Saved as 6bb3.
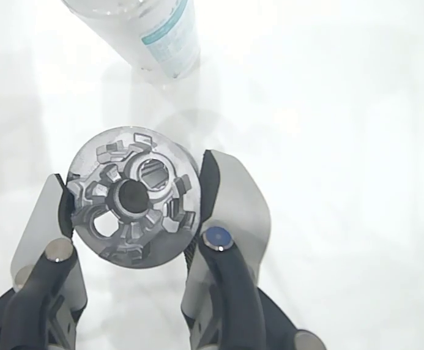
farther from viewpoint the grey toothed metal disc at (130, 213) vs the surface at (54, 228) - The grey toothed metal disc at (130, 213)
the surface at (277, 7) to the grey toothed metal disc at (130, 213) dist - 13.5 cm
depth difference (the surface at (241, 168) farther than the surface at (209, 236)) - 2.5 cm
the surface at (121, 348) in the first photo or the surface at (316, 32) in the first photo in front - The surface at (316, 32) in the first photo
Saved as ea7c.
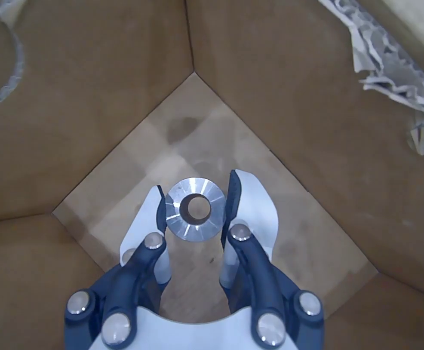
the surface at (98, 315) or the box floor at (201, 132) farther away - The box floor at (201, 132)
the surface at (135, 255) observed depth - 7.9 cm
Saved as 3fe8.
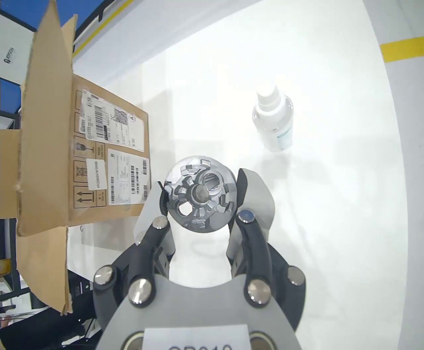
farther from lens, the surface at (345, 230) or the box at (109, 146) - The box at (109, 146)
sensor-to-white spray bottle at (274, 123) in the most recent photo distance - 15.4 cm
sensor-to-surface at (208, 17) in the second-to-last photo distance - 12.1 cm
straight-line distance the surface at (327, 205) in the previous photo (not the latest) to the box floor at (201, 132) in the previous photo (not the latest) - 14.1 cm
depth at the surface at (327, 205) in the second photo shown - 19.9 cm
